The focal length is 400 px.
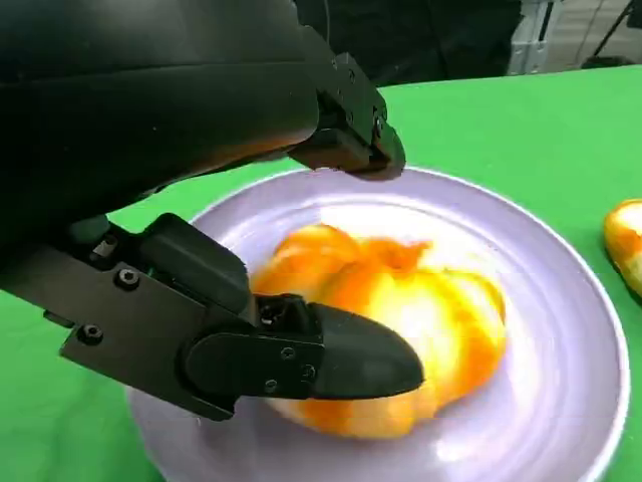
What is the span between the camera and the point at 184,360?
83 millimetres

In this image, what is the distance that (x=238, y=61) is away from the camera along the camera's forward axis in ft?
0.229

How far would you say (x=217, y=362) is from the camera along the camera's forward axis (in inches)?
3.27

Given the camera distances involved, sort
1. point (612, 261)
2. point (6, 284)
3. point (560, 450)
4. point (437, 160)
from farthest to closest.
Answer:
point (437, 160), point (612, 261), point (560, 450), point (6, 284)

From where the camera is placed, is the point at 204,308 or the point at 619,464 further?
the point at 619,464

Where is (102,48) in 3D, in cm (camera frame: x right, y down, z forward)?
(-3.1, -2.7, 5.5)

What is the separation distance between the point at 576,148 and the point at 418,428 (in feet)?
0.876

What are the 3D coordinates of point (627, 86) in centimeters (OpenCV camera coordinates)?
(30.7, -15.9, 39.8)

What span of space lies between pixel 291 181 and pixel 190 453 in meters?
0.146

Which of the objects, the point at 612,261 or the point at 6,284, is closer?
the point at 6,284

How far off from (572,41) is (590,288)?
97.62 inches

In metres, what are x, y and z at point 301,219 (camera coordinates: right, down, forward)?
(-0.014, -0.013, 0.225)

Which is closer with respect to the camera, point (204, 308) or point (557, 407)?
point (204, 308)

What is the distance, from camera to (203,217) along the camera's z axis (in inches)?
7.96

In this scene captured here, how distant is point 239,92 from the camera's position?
0.070 meters

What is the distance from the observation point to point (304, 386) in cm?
9.0

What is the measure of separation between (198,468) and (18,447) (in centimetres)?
7.5

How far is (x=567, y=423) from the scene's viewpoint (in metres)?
0.129

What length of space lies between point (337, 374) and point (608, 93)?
44.1 centimetres

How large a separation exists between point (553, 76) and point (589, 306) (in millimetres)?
378

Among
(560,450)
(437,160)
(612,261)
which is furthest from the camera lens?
(437,160)

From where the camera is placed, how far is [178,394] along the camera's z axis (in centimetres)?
8.3

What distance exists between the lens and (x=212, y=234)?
0.205 meters
